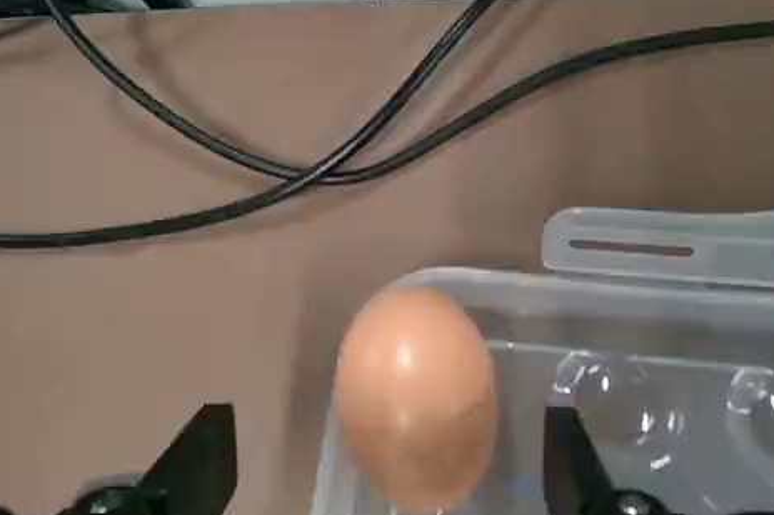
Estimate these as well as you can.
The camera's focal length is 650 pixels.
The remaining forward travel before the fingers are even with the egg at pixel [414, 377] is 0.008 m.
